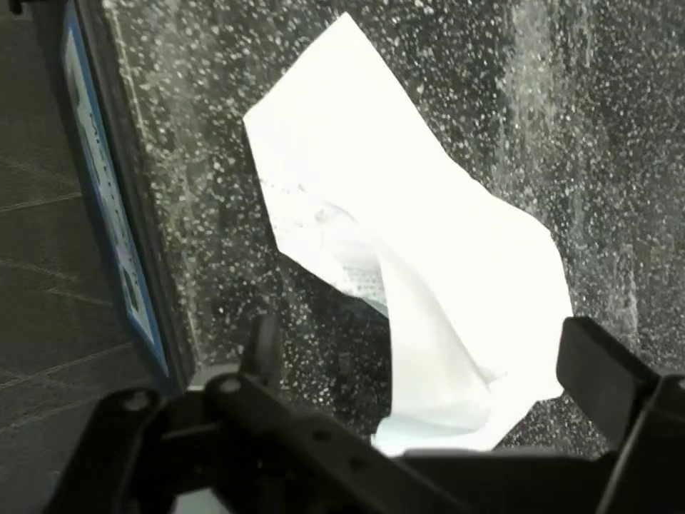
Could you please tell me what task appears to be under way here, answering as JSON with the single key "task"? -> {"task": "picking up an item from a speckled surface with a gripper"}
which is nearer, pixel column 364, row 103 or pixel column 554, row 105 -> Pixel column 364, row 103.
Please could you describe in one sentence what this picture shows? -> A crumpled white piece of paper lies on a dark, speckled surface, with black gripper parts along the bottom and a blue-edged panel at the left.
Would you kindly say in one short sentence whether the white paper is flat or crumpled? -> The white paper is crumpled and folded over.
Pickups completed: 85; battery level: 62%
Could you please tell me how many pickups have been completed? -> 85 pickups
